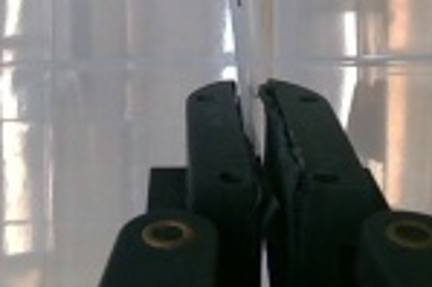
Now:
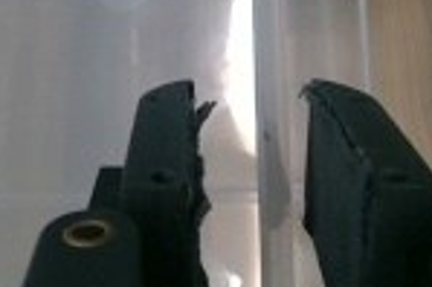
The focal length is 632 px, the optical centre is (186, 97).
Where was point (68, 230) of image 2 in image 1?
on the gripper
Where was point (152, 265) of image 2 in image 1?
on the gripper
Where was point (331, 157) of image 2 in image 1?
on the gripper
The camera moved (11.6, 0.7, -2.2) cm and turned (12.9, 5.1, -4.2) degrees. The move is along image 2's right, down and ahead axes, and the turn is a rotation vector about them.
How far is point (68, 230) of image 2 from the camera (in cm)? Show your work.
Same point in image 1: it moves with the camera, so can't triangulate
Depth by eye ≈ 7.2 cm
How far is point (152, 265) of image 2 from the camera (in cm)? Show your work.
Same point in image 1: it moves with the camera, so can't triangulate
Depth by eye ≈ 7.8 cm
